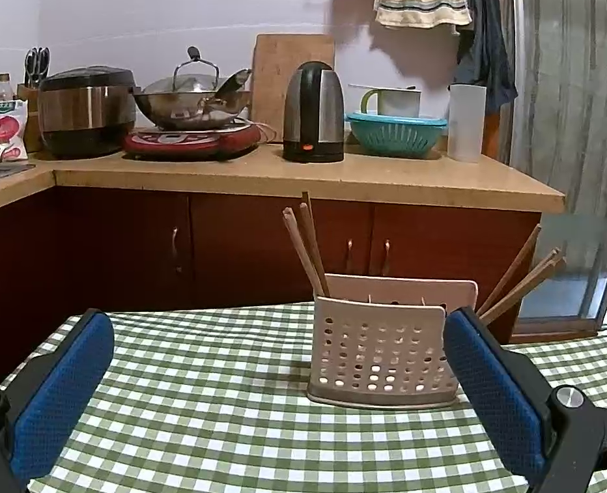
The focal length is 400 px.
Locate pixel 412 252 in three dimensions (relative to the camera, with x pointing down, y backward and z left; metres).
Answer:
(0.015, -0.795, -0.221)

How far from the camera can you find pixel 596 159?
1424 millimetres

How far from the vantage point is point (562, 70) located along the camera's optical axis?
132.8 centimetres

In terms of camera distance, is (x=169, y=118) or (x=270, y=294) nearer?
(x=270, y=294)

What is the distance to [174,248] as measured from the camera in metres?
0.84

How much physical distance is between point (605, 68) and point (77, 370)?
6.586ft

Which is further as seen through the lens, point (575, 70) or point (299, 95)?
point (575, 70)

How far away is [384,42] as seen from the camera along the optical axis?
1153 mm

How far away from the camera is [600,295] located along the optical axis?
152.5 centimetres

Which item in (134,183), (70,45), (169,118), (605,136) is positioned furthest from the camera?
(605,136)

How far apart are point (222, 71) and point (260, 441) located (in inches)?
46.21

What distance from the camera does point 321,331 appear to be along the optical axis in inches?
16.73

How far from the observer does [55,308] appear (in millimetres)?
853

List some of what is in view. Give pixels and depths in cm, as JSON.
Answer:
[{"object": "bench", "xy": [254, 491], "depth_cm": 33.3}, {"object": "white perforated utensil holder", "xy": [381, 354], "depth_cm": 42.2}]

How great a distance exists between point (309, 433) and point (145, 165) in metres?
0.68

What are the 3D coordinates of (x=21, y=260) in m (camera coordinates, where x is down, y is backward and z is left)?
(0.048, -0.724, 0.615)

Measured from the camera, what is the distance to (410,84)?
1.19 m

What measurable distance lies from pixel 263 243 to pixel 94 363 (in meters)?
0.72
